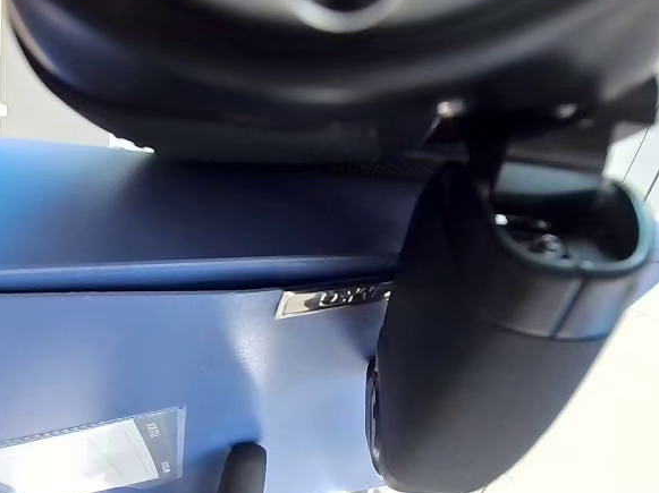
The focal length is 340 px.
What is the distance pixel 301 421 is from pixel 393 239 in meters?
0.065

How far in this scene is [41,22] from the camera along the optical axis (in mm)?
47

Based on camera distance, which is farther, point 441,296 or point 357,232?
point 357,232

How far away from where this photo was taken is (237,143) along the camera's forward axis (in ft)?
0.212

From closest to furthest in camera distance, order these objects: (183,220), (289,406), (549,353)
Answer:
(549,353), (183,220), (289,406)

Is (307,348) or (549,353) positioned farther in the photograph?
(307,348)

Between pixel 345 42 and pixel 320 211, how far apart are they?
38 mm

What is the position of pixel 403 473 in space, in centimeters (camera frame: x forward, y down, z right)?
(7.1, 4.9, 1.6)

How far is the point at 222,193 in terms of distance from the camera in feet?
0.257

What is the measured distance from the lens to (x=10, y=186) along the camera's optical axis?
0.069 metres

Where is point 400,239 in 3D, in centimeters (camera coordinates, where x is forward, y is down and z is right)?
(7.8, -0.2, 1.6)

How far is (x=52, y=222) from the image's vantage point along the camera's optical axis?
0.209 feet

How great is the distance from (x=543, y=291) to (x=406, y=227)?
42 millimetres

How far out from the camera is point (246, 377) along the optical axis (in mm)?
84

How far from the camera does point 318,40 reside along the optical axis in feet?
0.156

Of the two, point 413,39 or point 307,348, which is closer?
point 413,39

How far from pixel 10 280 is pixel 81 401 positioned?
1.38 inches

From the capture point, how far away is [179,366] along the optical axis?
0.076 m

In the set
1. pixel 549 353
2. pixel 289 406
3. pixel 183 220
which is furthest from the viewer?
pixel 289 406

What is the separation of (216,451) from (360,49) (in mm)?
112

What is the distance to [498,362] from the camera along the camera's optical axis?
0.048 meters

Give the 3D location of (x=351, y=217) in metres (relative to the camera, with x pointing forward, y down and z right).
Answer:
(0.080, -0.007, 0.005)

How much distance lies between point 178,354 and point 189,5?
63mm
